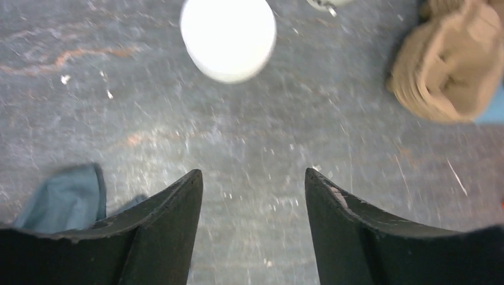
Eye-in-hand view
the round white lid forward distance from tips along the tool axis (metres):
0.17
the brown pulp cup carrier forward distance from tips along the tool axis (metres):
0.20
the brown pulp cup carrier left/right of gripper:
right
